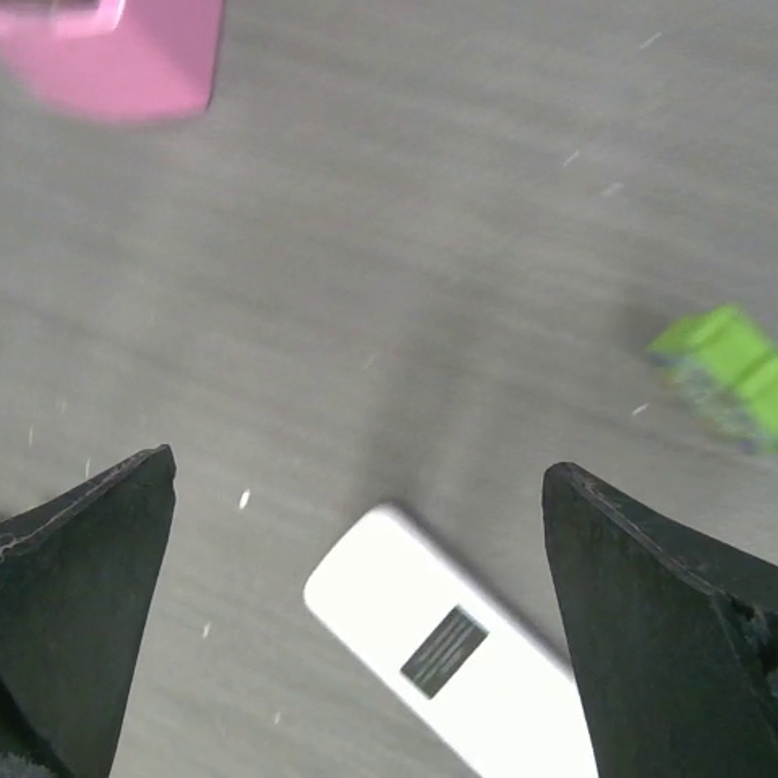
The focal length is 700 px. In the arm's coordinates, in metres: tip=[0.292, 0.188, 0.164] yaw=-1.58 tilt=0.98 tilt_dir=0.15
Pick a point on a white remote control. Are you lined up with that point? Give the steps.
White remote control: at (391, 595)
Where the gripper would land if it went straight down: (440, 459)
Gap right in the image: about -0.018 m
Gap up in the image: about -0.054 m
Image right, in the arm's axes = (cos(yaw), sin(yaw)) = (cos(-1.58), sin(-1.58)) = (-0.009, -1.000)
Image up, in the arm's axes = (-sin(yaw), cos(yaw)) = (1.000, -0.009)
Move = gap right * image right + gap up * image up = -0.018 * (-0.009, -1.000) + (-0.054) * (1.000, -0.009) = (-0.054, 0.018) m
Target = tip + move = (0.292, 0.188) + (-0.054, 0.018) = (0.238, 0.206) m
Distance to move = sqrt((-0.054)^2 + 0.018^2) = 0.057 m
Lined up (within 0.02 m)? 0.057 >= 0.02, so no
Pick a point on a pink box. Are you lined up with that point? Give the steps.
Pink box: at (114, 57)
Where the gripper would land if it went straight down: (440, 459)
Gap right in the image: about -0.130 m
Gap up in the image: about 0.165 m
Image right, in the arm's axes = (cos(yaw), sin(yaw)) = (cos(-1.58), sin(-1.58)) = (-0.009, -1.000)
Image up, in the arm's axes = (-sin(yaw), cos(yaw)) = (1.000, -0.009)
Move = gap right * image right + gap up * image up = -0.130 * (-0.009, -1.000) + 0.165 * (1.000, -0.009) = (0.166, 0.129) m
Target = tip + move = (0.292, 0.188) + (0.166, 0.129) = (0.458, 0.317) m
Distance to move = sqrt(0.166^2 + 0.129^2) = 0.210 m
Lined up (within 0.02 m)? 0.210 >= 0.02, so no
